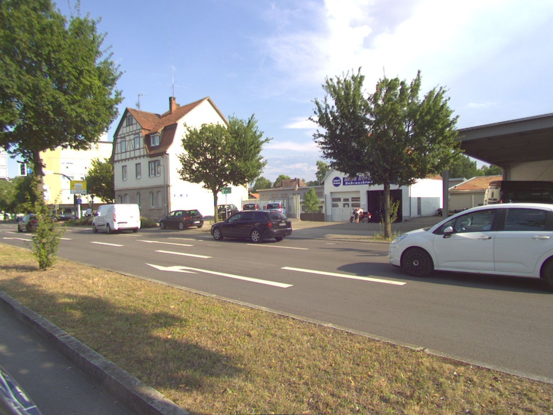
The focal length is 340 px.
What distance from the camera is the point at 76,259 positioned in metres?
10.6

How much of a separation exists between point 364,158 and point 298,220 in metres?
3.99

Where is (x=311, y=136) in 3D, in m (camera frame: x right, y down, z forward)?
(1.73, -3.39, 16.88)

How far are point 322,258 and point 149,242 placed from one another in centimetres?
969

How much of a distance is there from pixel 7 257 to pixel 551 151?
100 feet

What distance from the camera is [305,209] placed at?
48911 millimetres

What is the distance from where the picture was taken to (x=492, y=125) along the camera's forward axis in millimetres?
15597

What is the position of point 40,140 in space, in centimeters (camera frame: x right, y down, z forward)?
(-476, -130, 694)

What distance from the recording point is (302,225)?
14.5m

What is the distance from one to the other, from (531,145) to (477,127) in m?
8.34

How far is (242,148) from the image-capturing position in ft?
70.3

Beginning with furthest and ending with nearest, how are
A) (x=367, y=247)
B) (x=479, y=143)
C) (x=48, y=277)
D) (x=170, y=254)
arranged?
(x=479, y=143) → (x=367, y=247) → (x=170, y=254) → (x=48, y=277)

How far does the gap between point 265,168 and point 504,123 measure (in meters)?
13.7

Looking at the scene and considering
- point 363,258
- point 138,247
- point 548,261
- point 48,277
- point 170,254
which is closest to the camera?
point 548,261

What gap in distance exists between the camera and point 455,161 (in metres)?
14.3

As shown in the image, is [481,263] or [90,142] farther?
[90,142]

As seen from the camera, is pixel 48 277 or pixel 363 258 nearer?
pixel 48 277

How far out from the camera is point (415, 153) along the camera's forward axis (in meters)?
14.4

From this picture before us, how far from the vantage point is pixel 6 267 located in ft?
27.7

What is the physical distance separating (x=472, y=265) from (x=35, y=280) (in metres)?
8.58

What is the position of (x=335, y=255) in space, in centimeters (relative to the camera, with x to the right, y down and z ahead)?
(188, 147, 1092)

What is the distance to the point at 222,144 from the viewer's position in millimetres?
21994

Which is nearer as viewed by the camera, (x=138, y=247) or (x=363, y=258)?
(x=363, y=258)
